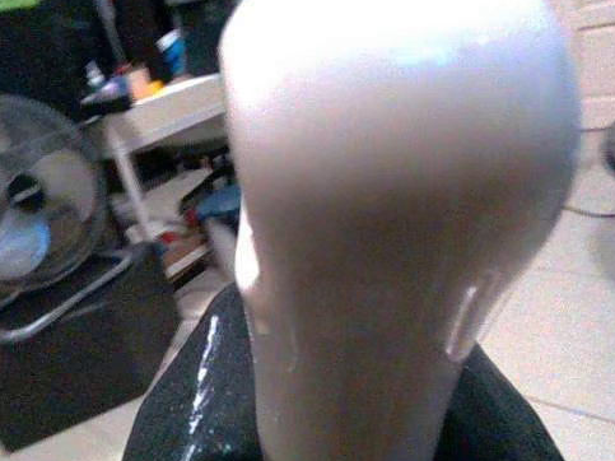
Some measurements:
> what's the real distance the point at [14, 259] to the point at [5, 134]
Roughly 263 millimeters.
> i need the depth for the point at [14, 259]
Roughly 1057 millimeters.
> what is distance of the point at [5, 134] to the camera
Roughly 1058 millimeters.
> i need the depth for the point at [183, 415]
Roughly 58 millimeters.
